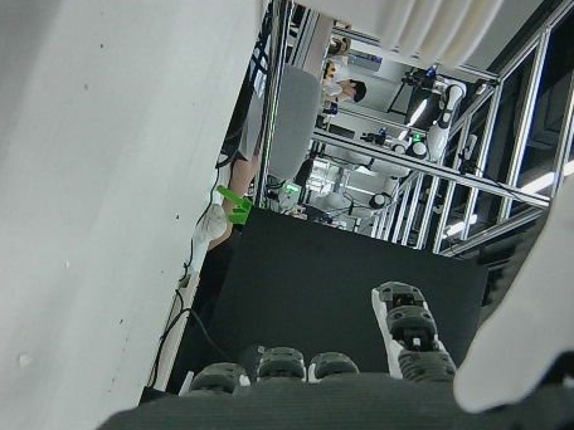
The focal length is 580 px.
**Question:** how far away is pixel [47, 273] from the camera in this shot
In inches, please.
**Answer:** 9.7

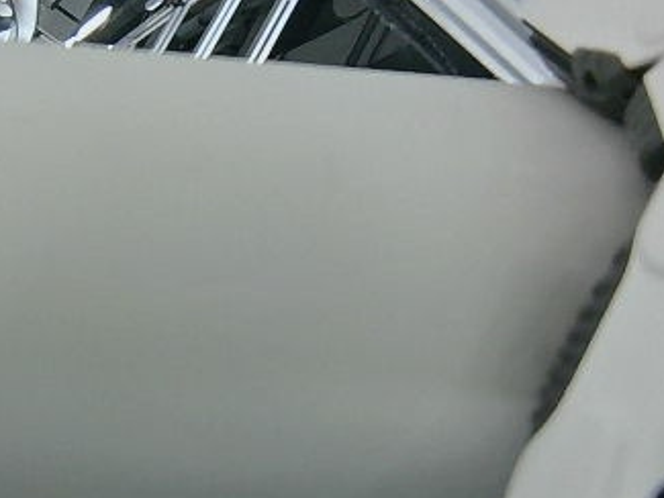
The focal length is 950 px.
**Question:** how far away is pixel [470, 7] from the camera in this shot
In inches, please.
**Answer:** 23.0

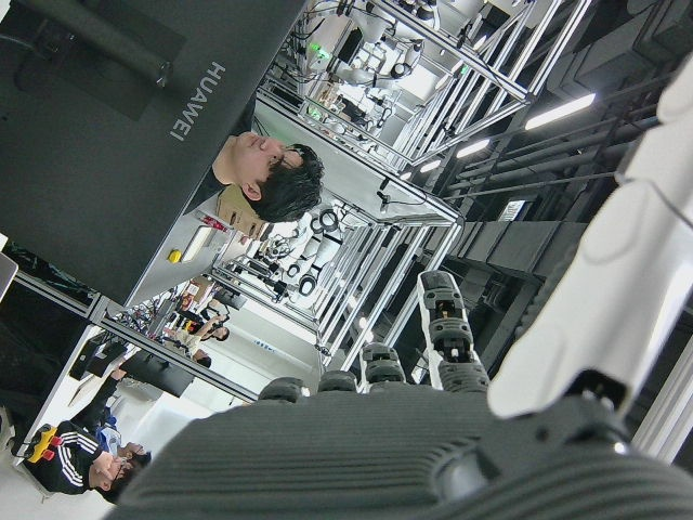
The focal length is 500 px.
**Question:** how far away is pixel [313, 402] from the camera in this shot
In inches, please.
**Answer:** 5.2

